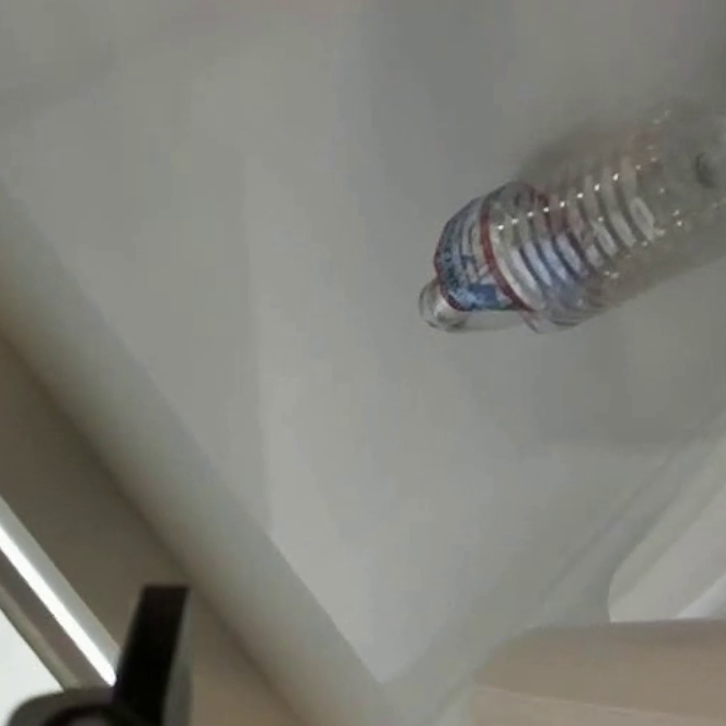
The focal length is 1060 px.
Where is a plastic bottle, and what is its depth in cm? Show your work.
Pixel: (560, 247)
Endpoints: (564, 167), (625, 298)
Size in the image = √((625 - 564)² + (298 - 167)²) = 145 px
True size ≈ 6.1 cm
Depth = focal length × true size / size in the image = 1060 × 6.1 / 145 = 44.6 cm
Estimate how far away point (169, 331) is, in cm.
84.5
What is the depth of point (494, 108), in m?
0.502
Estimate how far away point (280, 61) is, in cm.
58.3
